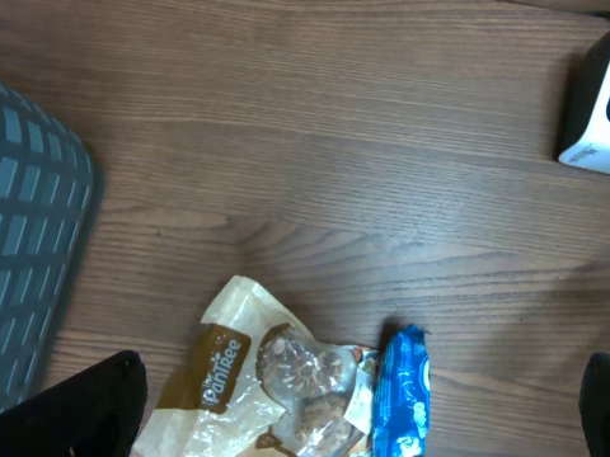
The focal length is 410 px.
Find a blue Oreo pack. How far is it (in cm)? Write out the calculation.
Position in the image: (402, 391)
Edges: (376, 391), (428, 391)
Apparent size = 428 - 376 = 52 px
Physical size ~ 4.4 cm
Depth = focal length * physical size / apparent size = 410 * 4.4 / 52 = 34.7 cm
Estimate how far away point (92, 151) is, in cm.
39.1
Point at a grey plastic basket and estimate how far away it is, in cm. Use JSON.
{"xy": [23, 173], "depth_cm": 26.9}
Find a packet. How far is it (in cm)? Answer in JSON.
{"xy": [267, 397], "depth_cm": 34.8}
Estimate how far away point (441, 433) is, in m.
0.392
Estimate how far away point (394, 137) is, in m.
0.406
